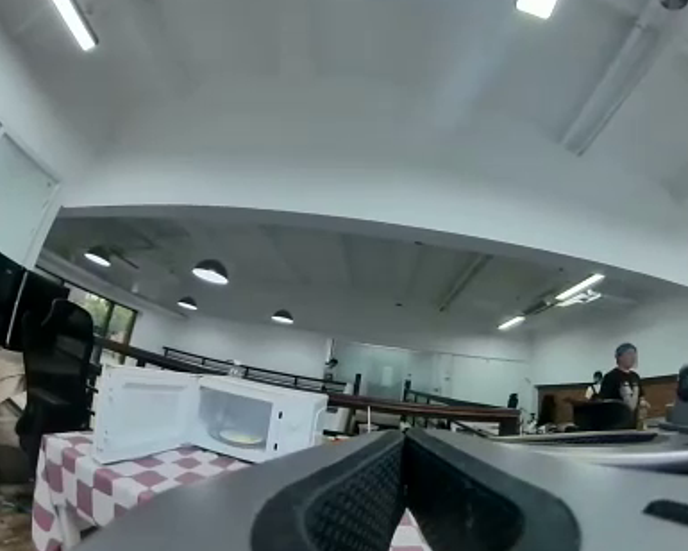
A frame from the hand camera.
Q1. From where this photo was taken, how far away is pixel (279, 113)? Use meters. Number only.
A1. 2.43

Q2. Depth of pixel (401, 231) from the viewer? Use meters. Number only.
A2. 1.88

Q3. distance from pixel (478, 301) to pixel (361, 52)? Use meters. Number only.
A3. 4.68

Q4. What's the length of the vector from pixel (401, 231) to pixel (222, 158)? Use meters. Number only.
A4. 1.71

